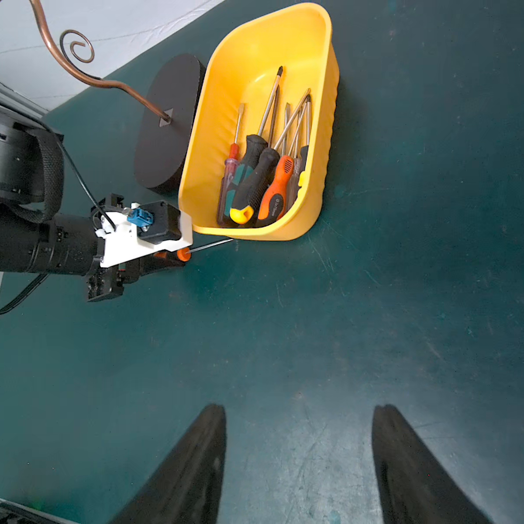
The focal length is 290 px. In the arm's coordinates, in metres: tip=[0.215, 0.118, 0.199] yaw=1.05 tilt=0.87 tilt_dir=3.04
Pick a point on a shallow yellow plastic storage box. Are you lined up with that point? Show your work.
Shallow yellow plastic storage box: at (284, 39)
Spot straight below the gripper: (381, 384)
Gap right in the image ≈ -0.076 m
Gap up in the image ≈ 0.374 m
Image right, in the arm's axes = (cos(yaw), sin(yaw)) = (cos(1.05), sin(1.05)) = (0.498, 0.867)
Image up, in the arm's axes = (-sin(yaw), cos(yaw)) = (-0.867, 0.498)
Move = gap right * image right + gap up * image up = -0.076 * (0.498, 0.867) + 0.374 * (-0.867, 0.498) = (-0.362, 0.120) m
New position = tip + move = (0.215, 0.118) + (-0.362, 0.120) = (-0.147, 0.238) m
Length of the move = sqrt((-0.362)^2 + 0.120^2) = 0.381 m
Lined up (within 0.02 m)? 0.381 >= 0.02, so no
